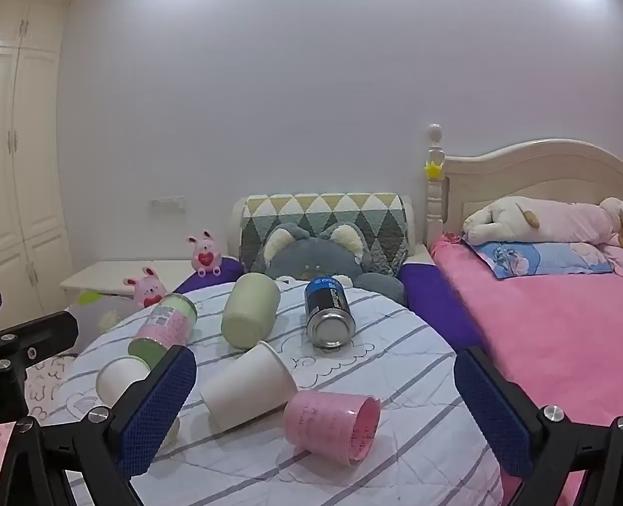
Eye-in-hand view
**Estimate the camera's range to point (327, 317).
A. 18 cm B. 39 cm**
B. 39 cm

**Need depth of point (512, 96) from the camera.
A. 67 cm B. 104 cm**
B. 104 cm

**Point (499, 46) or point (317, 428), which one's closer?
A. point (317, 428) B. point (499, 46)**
A. point (317, 428)

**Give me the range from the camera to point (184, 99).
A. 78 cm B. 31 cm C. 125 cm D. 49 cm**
C. 125 cm

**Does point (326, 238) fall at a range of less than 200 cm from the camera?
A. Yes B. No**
A. Yes

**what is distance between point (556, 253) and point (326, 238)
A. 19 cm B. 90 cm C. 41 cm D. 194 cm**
B. 90 cm

